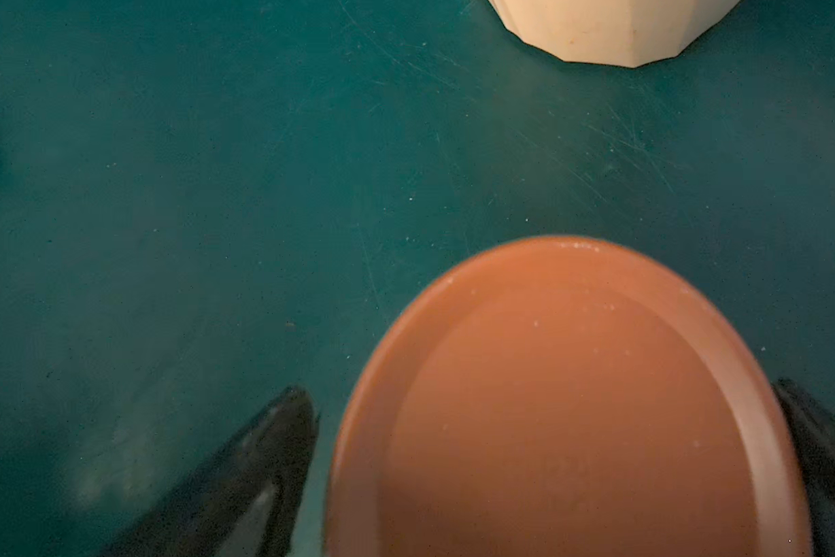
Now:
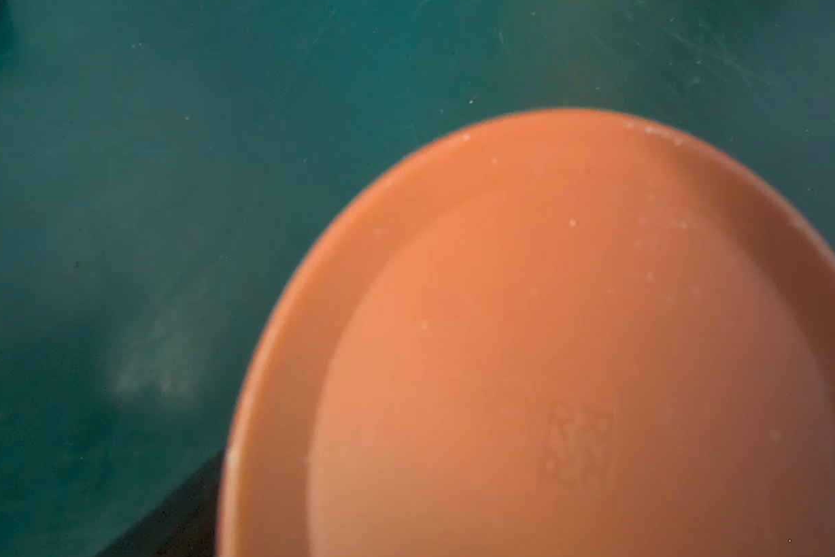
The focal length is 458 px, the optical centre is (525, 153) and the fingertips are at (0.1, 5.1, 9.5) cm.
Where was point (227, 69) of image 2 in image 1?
[193, 182]
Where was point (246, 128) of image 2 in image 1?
[208, 236]
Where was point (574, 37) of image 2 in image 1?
[503, 134]
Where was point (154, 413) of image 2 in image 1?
[115, 513]
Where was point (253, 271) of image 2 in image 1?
[211, 369]
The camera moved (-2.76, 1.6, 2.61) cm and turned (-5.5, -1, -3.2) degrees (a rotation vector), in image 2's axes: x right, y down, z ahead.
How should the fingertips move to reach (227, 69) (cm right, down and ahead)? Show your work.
Same point in image 1: (193, 182)
Lens distortion: small, but non-square pixels can throw off triangulation
Depth ≈ 19.0 cm
Right of the camera ≈ -12.4 cm
Down from the camera ≈ -3.2 cm
Offset = (right, down, depth) − fingertips = (-12.4, -3.2, 19.0) − (0.1, 5.1, 9.5) = (-12.5, -8.3, 9.5) cm
Would the fingertips close on that exact spot? no
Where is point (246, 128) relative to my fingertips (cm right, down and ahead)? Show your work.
Same point in image 1: (208, 236)
Lens distortion: small, but non-square pixels can throw off triangulation
Depth ≈ 18.2 cm
Right of the camera = (x − centre x) × depth / focal length = (246 − 525) × 18.2 / 458 = -11.1 cm
Down from the camera = (y − centre y) × depth / focal length = (128 − 153) × 18.2 / 458 = -1.0 cm
Offset = (right, down, depth) − fingertips = (-11.1, -1.0, 18.2) − (0.1, 5.1, 9.5) = (-11.2, -6.1, 8.7) cm
Would the fingertips close on that exact spot? no
